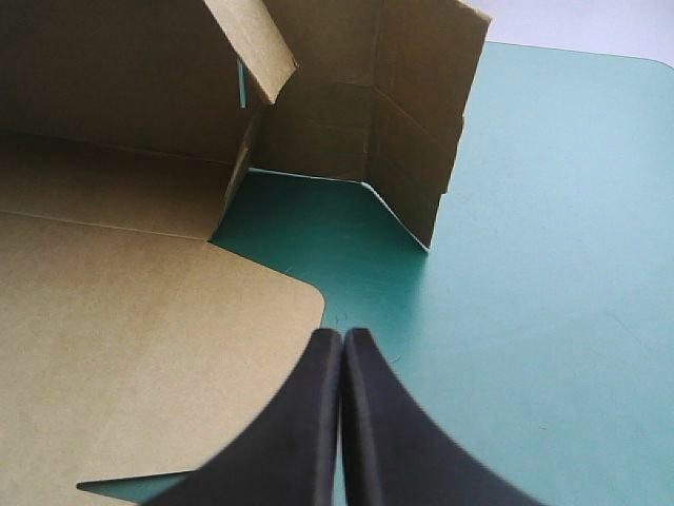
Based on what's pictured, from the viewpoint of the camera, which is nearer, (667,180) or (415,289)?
(415,289)

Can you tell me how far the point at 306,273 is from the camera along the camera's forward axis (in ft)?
1.213

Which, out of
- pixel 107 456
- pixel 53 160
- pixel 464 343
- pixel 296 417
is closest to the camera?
pixel 296 417

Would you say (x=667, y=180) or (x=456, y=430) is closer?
(x=456, y=430)

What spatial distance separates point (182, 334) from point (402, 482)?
28.1 centimetres

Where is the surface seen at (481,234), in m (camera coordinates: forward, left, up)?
(0.413, -0.116, -0.005)

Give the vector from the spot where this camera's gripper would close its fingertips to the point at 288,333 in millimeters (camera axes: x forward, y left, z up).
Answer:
(205, 32, -34)

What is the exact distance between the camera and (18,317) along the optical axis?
0.323 meters

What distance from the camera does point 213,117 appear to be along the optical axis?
0.414 m

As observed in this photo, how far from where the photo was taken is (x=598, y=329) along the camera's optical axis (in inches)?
13.79

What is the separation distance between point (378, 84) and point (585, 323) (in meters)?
0.215

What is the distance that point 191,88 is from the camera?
0.394m

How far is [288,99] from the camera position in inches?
15.38

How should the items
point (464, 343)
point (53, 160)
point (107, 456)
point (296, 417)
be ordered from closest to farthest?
point (296, 417) → point (107, 456) → point (464, 343) → point (53, 160)

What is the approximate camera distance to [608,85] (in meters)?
0.628

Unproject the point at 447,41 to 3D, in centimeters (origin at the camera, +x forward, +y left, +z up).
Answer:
(28.7, -6.1, 10.2)

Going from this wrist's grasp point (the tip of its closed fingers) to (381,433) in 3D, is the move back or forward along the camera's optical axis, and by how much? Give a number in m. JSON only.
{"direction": "back", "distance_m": 0.046}

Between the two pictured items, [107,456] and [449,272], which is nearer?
[107,456]

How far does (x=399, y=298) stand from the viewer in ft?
1.174

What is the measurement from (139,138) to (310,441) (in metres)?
0.417

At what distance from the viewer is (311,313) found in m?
0.340

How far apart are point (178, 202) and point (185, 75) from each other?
98mm

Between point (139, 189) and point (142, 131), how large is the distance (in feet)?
0.169

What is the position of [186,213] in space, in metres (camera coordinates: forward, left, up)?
(0.404, 0.116, 0.012)

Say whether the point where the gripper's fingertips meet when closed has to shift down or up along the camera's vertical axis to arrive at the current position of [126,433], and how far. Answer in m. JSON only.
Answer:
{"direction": "down", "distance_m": 0.075}

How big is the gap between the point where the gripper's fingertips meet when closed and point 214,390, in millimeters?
196

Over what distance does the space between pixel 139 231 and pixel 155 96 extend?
0.349 ft
